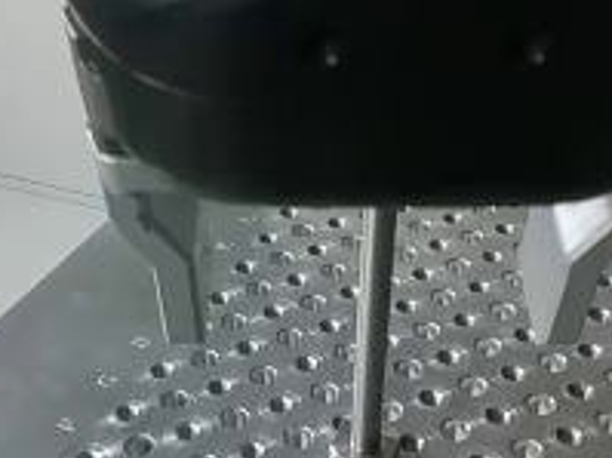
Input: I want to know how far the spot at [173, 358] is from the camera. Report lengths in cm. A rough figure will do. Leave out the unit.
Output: 29
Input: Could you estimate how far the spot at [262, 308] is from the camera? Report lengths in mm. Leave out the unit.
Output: 312
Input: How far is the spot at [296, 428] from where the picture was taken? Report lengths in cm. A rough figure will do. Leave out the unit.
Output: 27
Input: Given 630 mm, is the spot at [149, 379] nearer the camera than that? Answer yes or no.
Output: yes
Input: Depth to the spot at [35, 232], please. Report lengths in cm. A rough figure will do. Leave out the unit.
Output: 156
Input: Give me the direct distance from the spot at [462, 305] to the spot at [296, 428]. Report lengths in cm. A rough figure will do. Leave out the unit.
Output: 8
